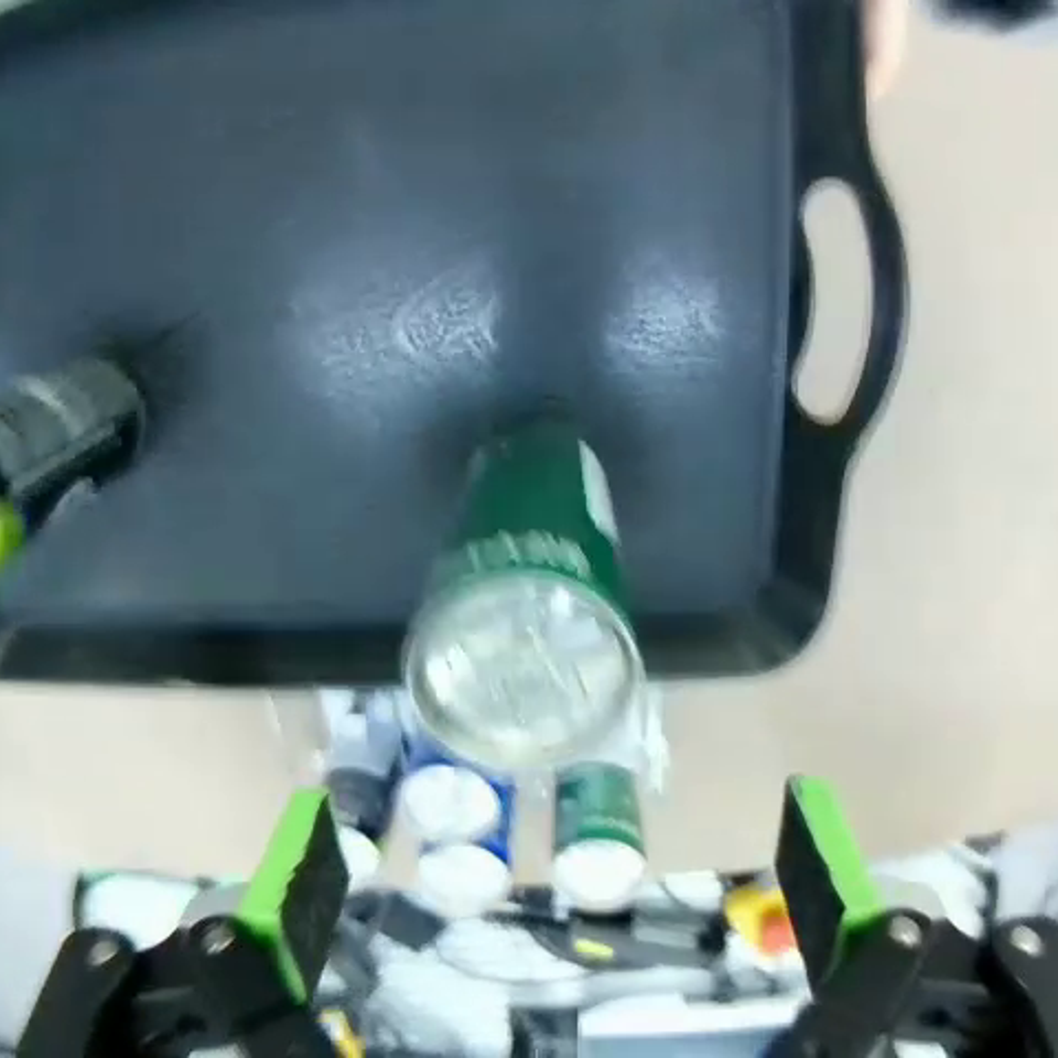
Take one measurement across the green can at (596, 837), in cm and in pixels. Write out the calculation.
Real size ≈ 4.7 cm
Edge pixels: (554, 837), (642, 837)
Apparent size = 642 - 554 = 88 px
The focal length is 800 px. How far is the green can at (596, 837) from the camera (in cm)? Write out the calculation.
Distance = focal length · real size / apparent size = 800 · 4.7 / 88 = 42.7 cm
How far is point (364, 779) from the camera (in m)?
0.458
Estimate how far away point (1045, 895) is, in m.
1.946
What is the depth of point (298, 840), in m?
0.114
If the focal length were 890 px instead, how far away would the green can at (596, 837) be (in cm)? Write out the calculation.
Distance = focal length · real size / apparent size = 890 · 4.7 / 88 = 47.5 cm
